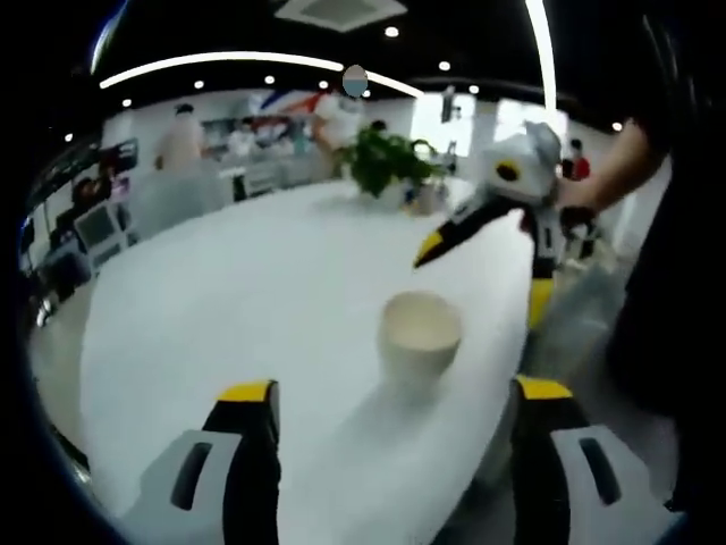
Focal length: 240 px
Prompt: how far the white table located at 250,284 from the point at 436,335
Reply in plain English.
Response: Approximately 0.38 m.

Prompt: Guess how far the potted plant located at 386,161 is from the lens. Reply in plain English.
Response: The depth is 0.72 m.

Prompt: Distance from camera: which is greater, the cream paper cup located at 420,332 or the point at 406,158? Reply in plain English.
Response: The point at 406,158 is farther.

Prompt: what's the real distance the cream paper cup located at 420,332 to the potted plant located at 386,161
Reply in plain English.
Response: Roughly 0.68 m in a straight line.

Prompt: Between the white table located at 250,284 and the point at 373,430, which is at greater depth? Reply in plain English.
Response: The white table located at 250,284 is farther.

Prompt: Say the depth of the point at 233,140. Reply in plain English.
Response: Somewhere near 3.41 m.

